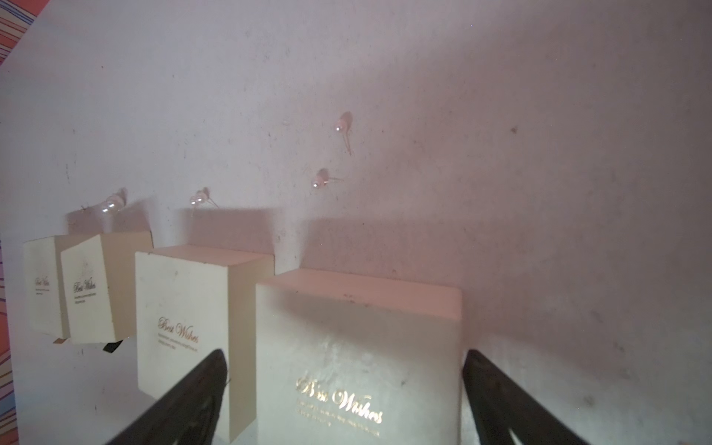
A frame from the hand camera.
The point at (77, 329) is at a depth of 220 millimetres.
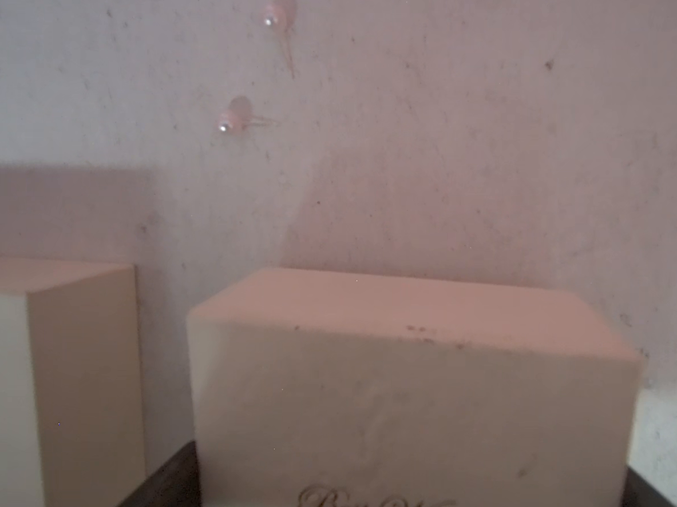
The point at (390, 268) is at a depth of 119 millimetres.
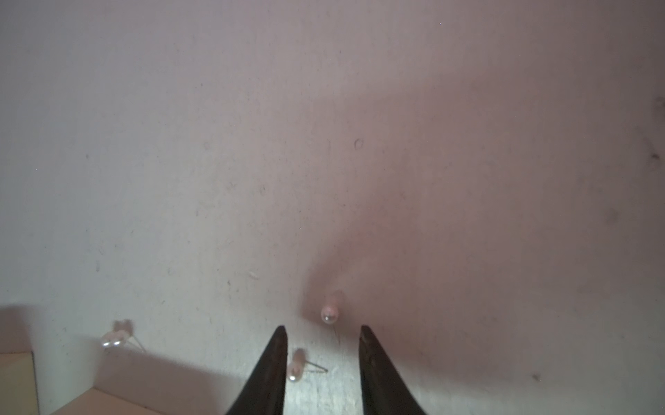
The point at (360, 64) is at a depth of 103 millimetres.
